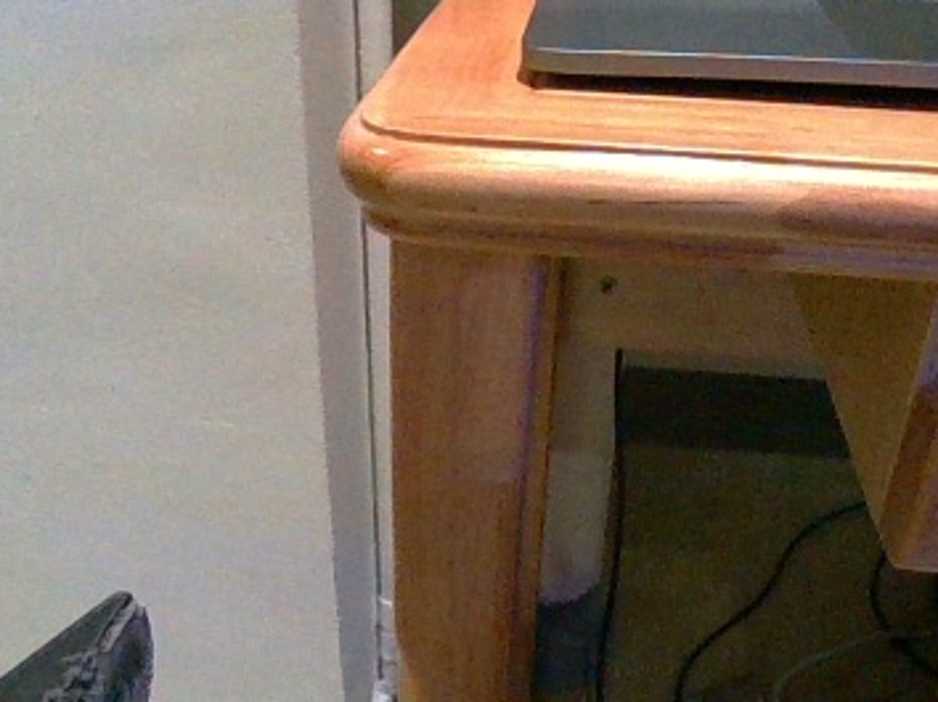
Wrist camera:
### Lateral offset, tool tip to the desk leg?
0.009 m left

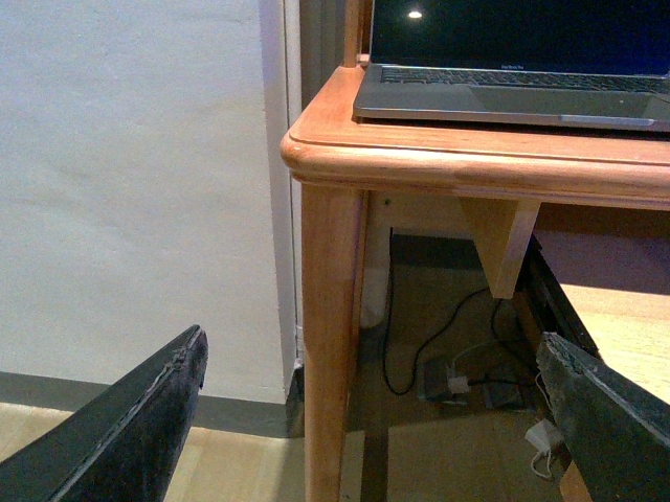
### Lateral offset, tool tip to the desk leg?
0.009 m left

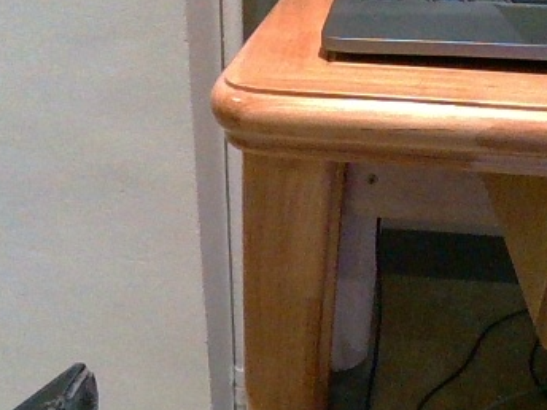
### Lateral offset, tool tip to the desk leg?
0.007 m left

